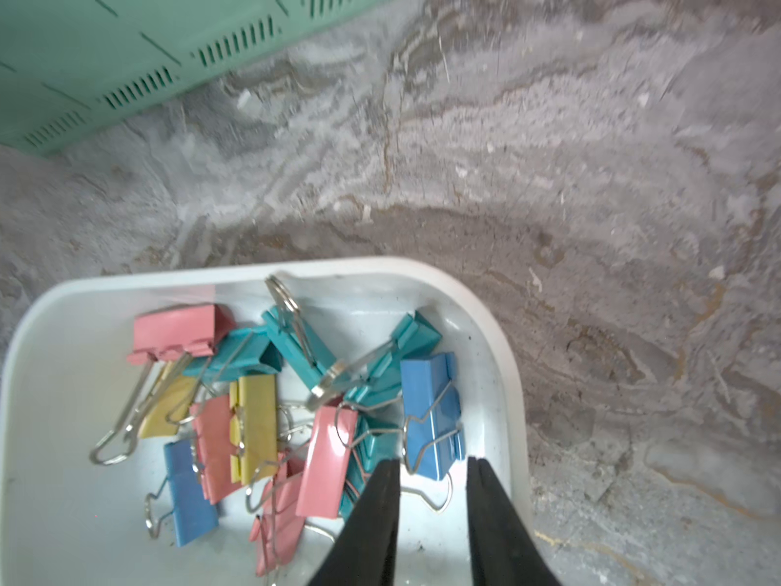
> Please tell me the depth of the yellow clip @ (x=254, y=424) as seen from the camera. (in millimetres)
I'd estimate 179 millimetres.
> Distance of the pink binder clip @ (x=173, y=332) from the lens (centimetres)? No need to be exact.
Around 19 centimetres.
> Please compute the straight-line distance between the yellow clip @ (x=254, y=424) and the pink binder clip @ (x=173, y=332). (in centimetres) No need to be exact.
About 7 centimetres, straight-line.
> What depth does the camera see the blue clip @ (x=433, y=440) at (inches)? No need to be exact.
Maybe 6 inches.
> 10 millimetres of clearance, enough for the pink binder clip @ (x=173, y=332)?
No.
